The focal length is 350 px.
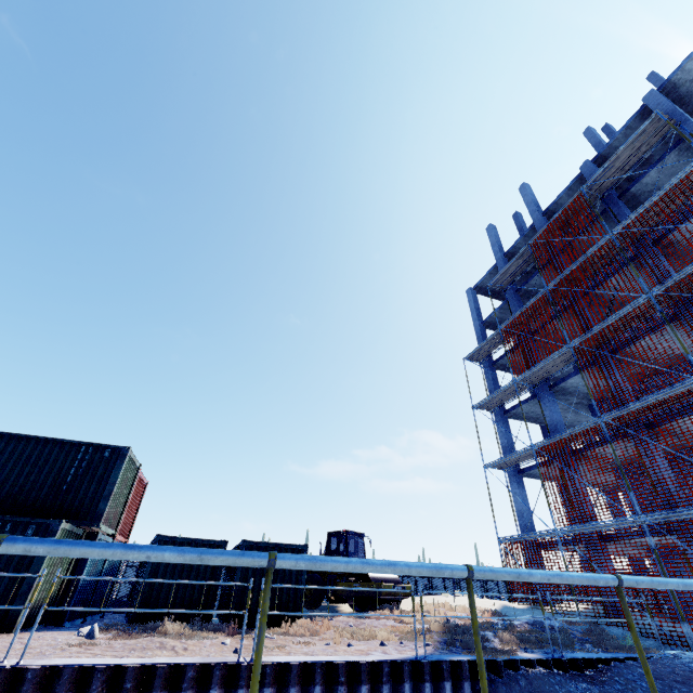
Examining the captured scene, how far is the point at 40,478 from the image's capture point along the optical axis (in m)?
11.2

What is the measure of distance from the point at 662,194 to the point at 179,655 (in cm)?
2302

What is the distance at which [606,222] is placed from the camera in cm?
2048

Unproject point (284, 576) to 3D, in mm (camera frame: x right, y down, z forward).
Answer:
(-2210, 8166, 12297)

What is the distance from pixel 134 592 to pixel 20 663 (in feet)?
28.5

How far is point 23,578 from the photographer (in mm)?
8953

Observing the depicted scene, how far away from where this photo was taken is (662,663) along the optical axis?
9281 mm

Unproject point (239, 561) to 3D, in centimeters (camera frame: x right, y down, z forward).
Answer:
(-28, 56, 90)

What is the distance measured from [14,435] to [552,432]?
79.9 ft

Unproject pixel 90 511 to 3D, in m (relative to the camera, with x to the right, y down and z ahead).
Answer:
(-8.25, 5.32, 11.16)

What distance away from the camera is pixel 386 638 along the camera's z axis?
10039 millimetres

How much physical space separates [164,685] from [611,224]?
89.7 ft

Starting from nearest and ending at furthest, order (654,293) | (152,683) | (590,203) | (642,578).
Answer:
(642,578) < (152,683) < (654,293) < (590,203)

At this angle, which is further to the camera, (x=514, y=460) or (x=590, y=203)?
(x=514, y=460)

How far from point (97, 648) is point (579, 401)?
25.0m

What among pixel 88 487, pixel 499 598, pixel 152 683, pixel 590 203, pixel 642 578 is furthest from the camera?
pixel 499 598

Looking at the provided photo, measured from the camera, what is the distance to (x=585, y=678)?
8.52 m

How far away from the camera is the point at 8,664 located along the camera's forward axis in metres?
6.06

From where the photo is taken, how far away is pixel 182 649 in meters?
7.83

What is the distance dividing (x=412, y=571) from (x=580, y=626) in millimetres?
18155

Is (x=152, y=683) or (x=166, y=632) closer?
(x=152, y=683)

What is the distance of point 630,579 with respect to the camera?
1.25 m

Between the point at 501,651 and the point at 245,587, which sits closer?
the point at 501,651
